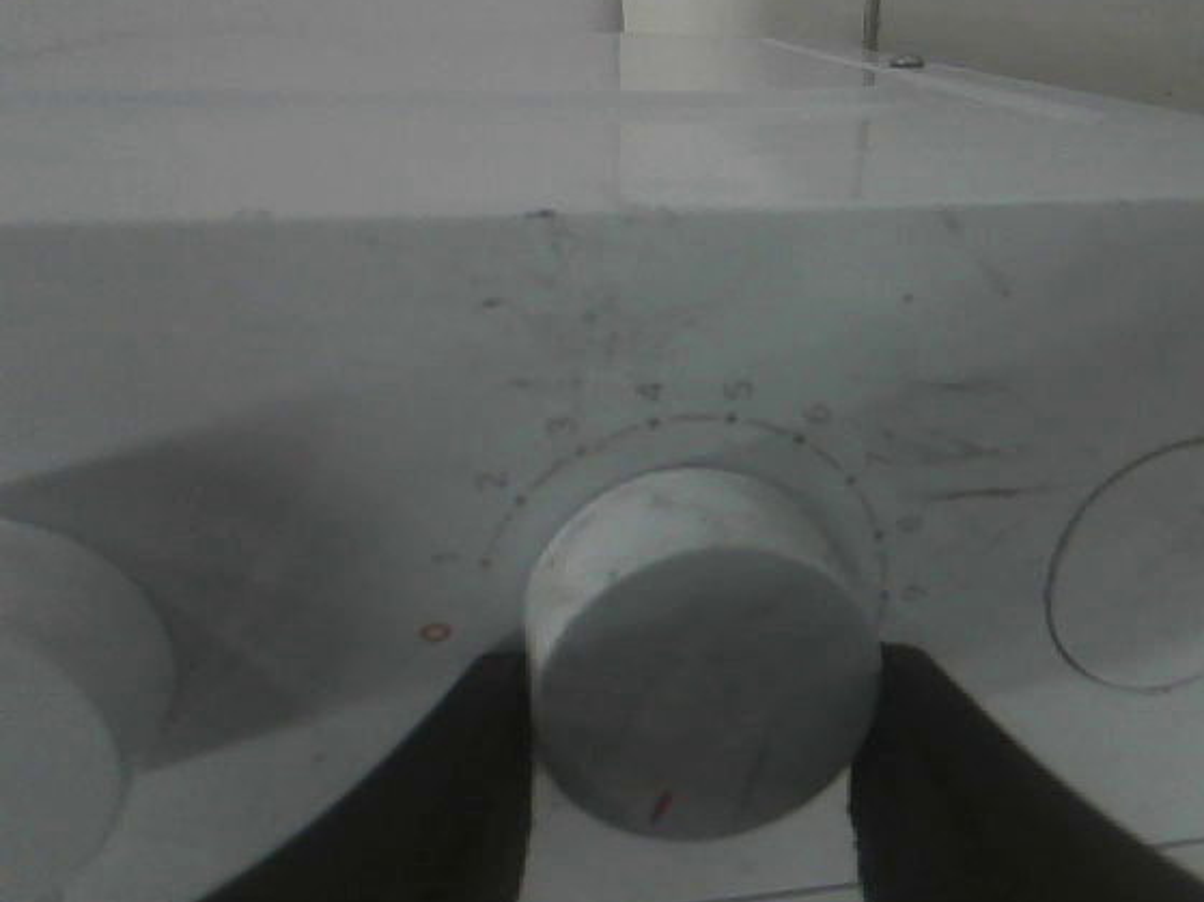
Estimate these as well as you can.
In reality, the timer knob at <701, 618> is 35 mm wide.
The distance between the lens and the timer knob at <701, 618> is 105 mm.
